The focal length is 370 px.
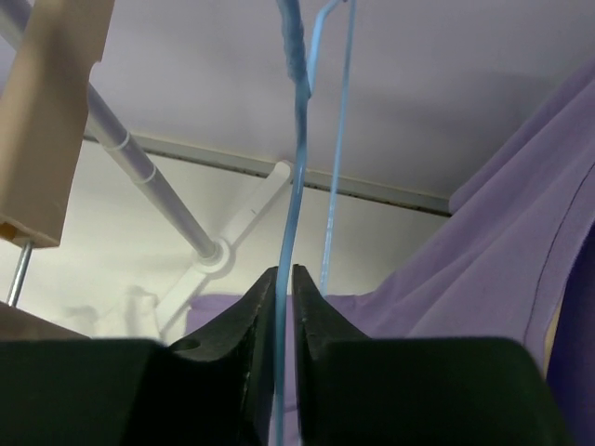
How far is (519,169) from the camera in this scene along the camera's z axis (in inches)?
10.72

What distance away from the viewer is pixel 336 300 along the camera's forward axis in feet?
1.64

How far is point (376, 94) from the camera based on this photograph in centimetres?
42.8

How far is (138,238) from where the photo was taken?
1.849 ft

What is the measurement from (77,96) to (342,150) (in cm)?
42.8

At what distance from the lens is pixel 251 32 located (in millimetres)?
398

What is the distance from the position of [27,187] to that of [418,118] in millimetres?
420

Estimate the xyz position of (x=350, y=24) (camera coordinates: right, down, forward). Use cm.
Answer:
(5.0, -19.8, 36.0)

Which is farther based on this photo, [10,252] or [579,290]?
[10,252]

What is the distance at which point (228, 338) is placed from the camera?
78 mm

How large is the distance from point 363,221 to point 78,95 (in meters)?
0.45

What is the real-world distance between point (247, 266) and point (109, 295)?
205 millimetres

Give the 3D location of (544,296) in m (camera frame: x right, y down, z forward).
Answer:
(0.116, 0.034, 0.172)

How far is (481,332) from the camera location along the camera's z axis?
0.22m

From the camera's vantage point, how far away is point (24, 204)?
0.11 m

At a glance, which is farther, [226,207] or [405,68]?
[226,207]

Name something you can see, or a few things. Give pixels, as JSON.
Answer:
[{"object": "hanger", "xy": [301, 139]}]

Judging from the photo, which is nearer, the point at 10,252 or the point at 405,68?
the point at 405,68
